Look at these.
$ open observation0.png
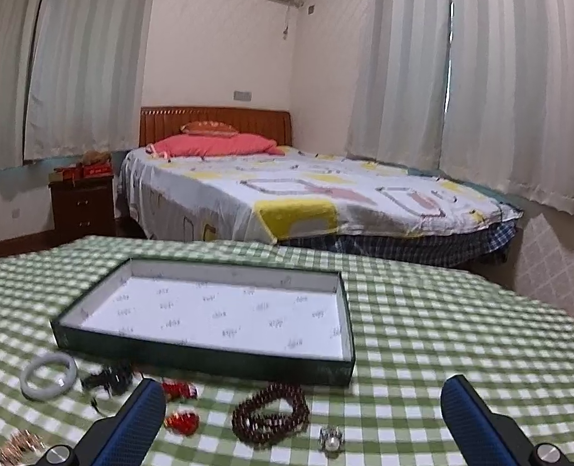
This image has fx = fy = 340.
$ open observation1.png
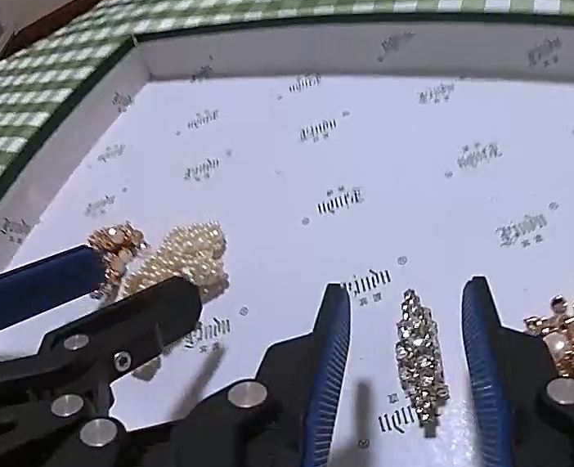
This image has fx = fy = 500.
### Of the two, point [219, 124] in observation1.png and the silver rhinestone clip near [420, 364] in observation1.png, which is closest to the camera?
the silver rhinestone clip near [420, 364] in observation1.png

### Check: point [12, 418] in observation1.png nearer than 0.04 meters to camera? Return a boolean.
false

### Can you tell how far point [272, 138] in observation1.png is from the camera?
0.24 meters

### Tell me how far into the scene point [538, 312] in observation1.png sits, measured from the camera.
0.14 meters

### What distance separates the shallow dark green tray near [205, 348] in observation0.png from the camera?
0.29 meters

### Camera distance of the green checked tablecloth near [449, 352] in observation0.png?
0.35 meters

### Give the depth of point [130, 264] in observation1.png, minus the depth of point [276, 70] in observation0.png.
-2.72 meters

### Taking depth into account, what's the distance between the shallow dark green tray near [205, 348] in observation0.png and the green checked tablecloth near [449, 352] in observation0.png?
0.28 meters

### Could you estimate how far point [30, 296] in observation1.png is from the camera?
0.17 meters

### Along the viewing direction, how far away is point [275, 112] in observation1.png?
0.25 meters

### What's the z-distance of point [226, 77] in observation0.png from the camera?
2.70 meters

